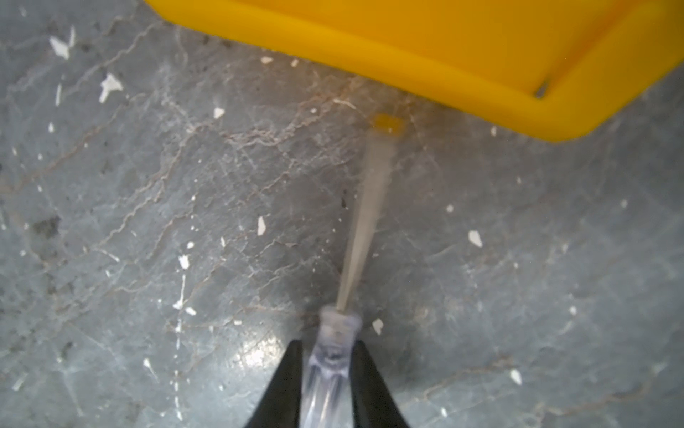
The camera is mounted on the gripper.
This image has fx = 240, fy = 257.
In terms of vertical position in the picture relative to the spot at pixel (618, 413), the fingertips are further up.
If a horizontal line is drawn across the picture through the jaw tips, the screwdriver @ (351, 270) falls above it.
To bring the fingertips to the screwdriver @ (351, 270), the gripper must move 6 millimetres right, 26 millimetres up and 14 millimetres forward.
